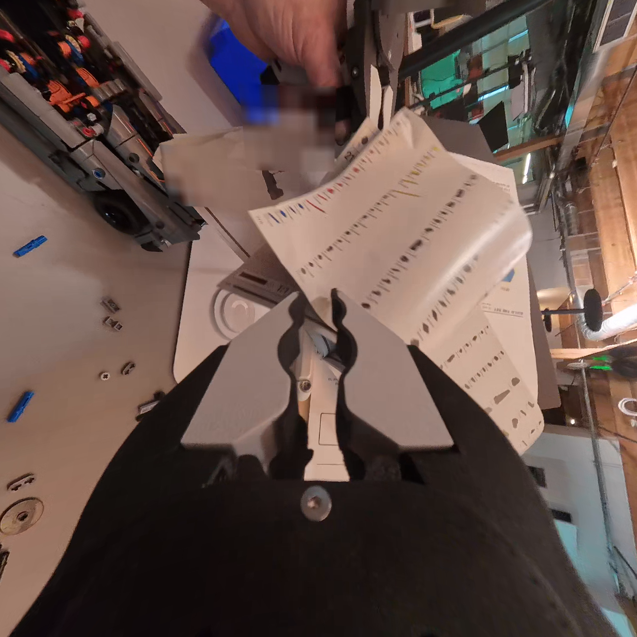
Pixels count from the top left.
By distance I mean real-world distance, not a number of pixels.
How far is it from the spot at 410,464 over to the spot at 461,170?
Roughly 241 millimetres.
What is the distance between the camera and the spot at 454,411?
72 millimetres or so.
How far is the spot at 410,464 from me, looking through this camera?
Approximately 61 millimetres.
